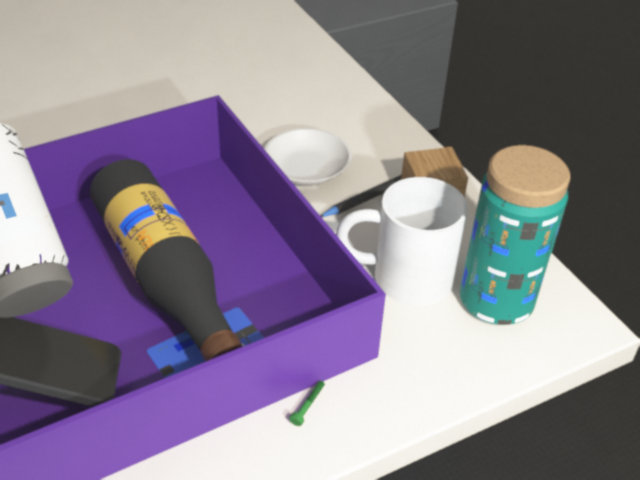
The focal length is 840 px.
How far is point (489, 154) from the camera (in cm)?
220.8
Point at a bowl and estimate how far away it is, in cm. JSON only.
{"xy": [309, 155], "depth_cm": 87.0}
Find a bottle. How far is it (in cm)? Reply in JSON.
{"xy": [162, 253], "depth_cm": 67.6}
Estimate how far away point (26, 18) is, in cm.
106.6
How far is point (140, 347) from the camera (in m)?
0.680
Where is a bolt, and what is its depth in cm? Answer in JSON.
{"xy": [299, 415], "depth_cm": 62.7}
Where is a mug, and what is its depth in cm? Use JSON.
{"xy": [409, 250], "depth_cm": 68.5}
